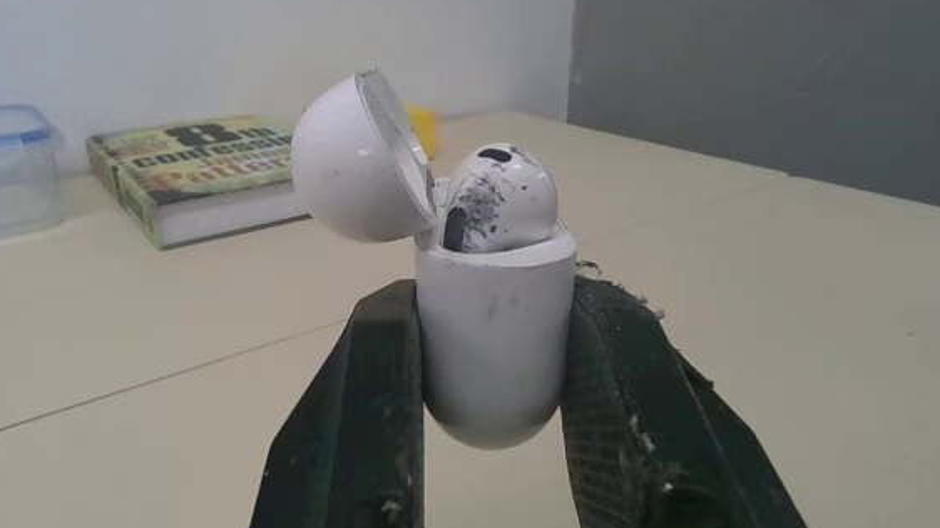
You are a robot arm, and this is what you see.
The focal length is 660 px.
the depth at the earbud?
A: 8 cm
B: 4 cm
C: 14 cm
A: 8 cm
